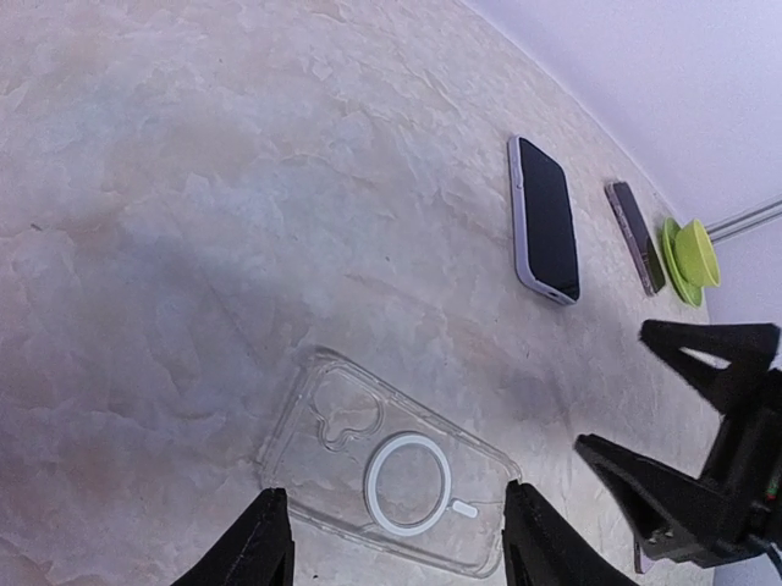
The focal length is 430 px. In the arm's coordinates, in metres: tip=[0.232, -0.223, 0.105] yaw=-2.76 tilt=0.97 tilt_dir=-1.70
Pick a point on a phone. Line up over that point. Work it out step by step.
Phone: pixel (544, 238)
Spot straight below the gripper: (263, 477)
Error right in the image ≈ 0.209 m
Error up in the image ≈ 0.167 m
Image right, in the arm's axes = (cos(yaw), sin(yaw)) = (cos(-2.76), sin(-2.76)) = (-0.928, -0.372)
Image up, in the arm's axes = (-sin(yaw), cos(yaw)) = (0.372, -0.928)
Move = error right · image right + error up · image up = 0.209 · (-0.928, -0.372) + 0.167 · (0.372, -0.928) = (-0.132, -0.233) m
Target = tip + move = (0.232, -0.223) + (-0.132, -0.233) = (0.100, -0.456) m
Length of the move = √((-0.132)² + (-0.233)²) = 0.268 m
Lined up before the move (within 0.02 m)? 0.268 ≥ 0.02, so no
